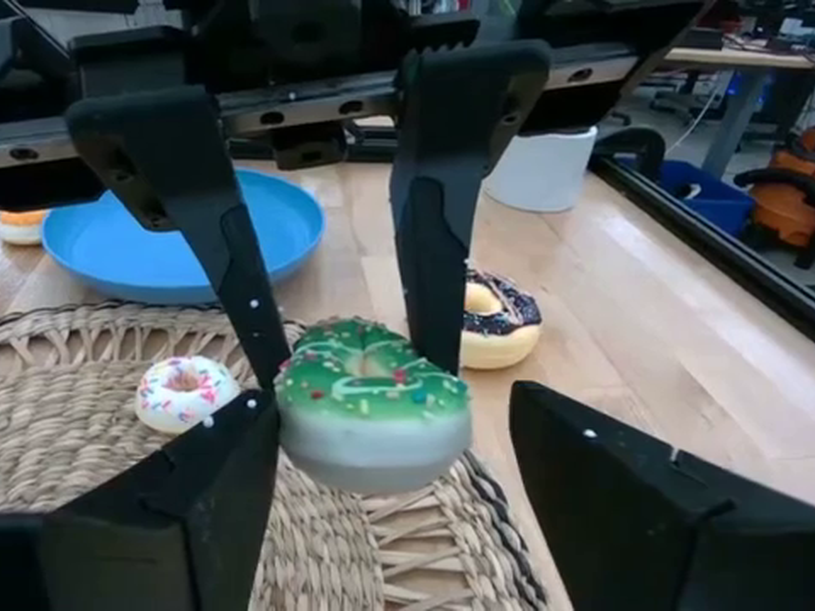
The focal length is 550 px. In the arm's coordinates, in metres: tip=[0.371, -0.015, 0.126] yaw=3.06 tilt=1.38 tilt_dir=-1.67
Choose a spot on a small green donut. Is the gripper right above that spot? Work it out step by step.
Small green donut: at (372, 406)
Where the gripper would land: (401, 408)
Error right in the picture ≈ -0.006 m
Error up in the picture ≈ -0.010 m
Picture right, in the arm's axes = (cos(yaw), sin(yaw)) = (cos(3.06), sin(3.06)) = (-0.997, 0.082)
Picture up, in the arm's axes = (-sin(yaw), cos(yaw)) = (-0.082, -0.997)
Move = error right × picture right + error up × picture up = -0.006 × (-0.997, 0.082) + (-0.010) × (-0.082, -0.997) = (0.007, 0.009) m
Goal = tip + move = (0.371, -0.015) + (0.007, 0.009) = (0.378, -0.006) m
Distance to move = √(0.007² + 0.009²) = 0.011 m
Lined up (within 0.02 m)? 0.011 < 0.02, so yes
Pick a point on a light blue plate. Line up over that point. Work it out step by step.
Light blue plate: at (134, 263)
Where the gripper would land: (401, 408)
Error right in the picture ≈ -0.153 m
Error up in the picture ≈ 0.261 m
Picture right, in the arm's axes = (cos(yaw), sin(yaw)) = (cos(3.06), sin(3.06)) = (-0.997, 0.082)
Picture up, in the arm's axes = (-sin(yaw), cos(yaw)) = (-0.082, -0.997)
Move = error right × picture right + error up × picture up = -0.153 × (-0.997, 0.082) + 0.261 × (-0.082, -0.997) = (0.131, -0.273) m
Goal = tip + move = (0.371, -0.015) + (0.131, -0.273) = (0.502, -0.288) m
Distance to move = √(0.131² + (-0.273)²) = 0.303 m
Lined up before the move (within 0.02 m)? 0.303 ≥ 0.02, so no
